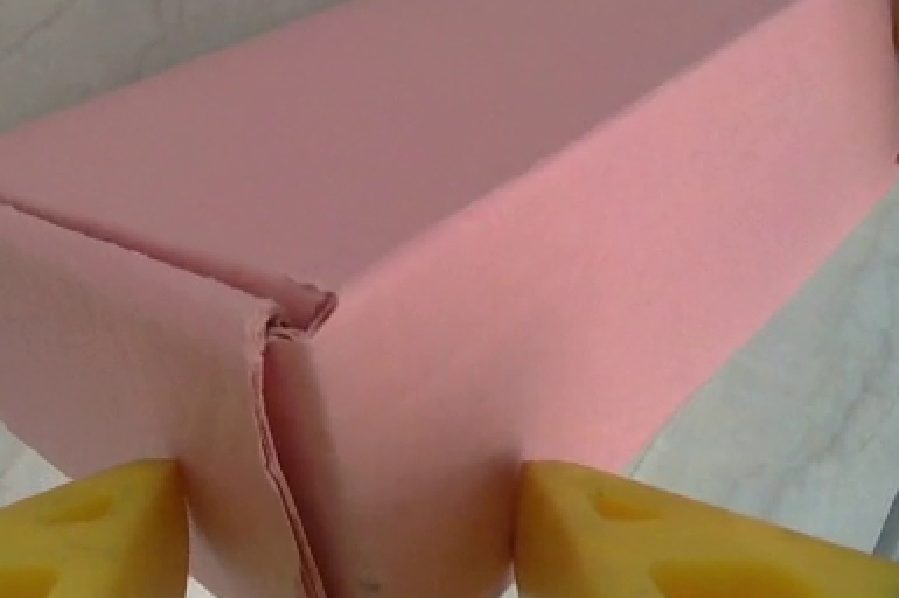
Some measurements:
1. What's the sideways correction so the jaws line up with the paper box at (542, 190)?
1.9 centimetres right
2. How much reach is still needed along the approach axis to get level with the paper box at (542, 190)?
1.2 centimetres
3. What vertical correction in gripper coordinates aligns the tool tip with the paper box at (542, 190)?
3.1 centimetres up
